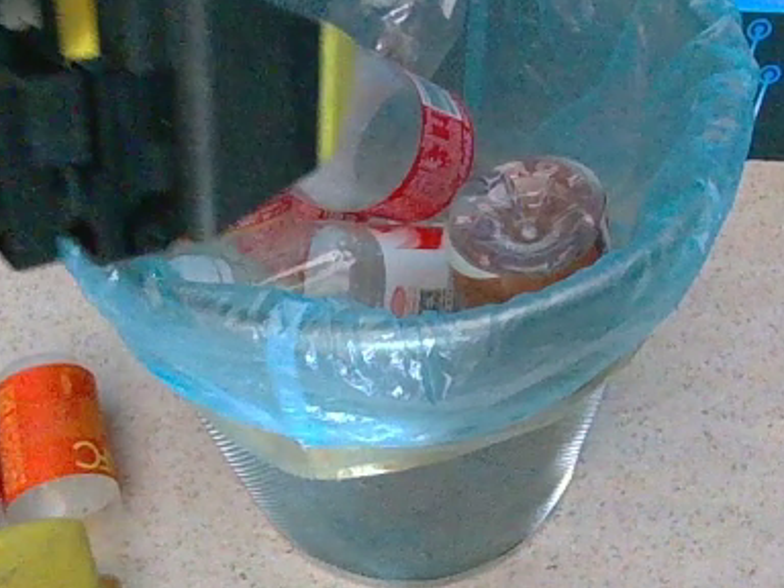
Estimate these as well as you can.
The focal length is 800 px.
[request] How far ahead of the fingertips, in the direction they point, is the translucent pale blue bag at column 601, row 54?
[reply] Roughly 30.2 centimetres
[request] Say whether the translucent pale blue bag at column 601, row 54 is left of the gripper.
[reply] Nope
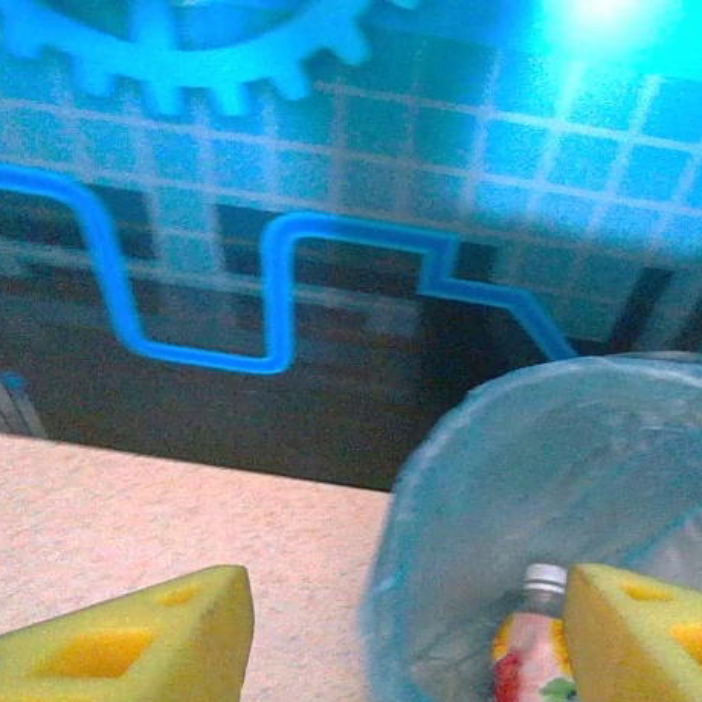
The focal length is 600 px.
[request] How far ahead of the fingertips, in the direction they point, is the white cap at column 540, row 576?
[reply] Roughly 26.7 centimetres
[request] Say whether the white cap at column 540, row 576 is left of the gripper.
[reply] Nope
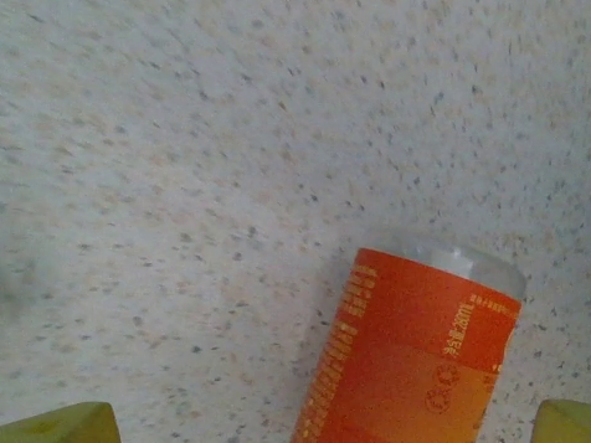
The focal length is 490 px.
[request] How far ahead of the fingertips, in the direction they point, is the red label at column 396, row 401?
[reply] Roughly 3.8 centimetres
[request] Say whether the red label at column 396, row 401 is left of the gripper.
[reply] Nope
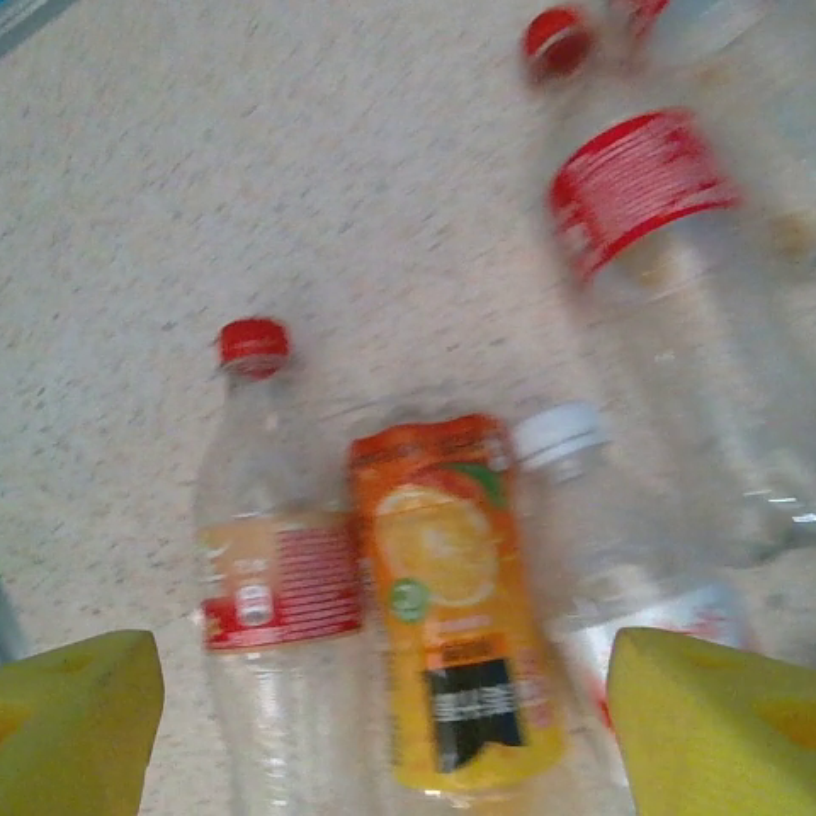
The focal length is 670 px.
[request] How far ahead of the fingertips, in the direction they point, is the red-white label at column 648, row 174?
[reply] Roughly 18.2 centimetres
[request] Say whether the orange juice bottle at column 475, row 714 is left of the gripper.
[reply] Nope
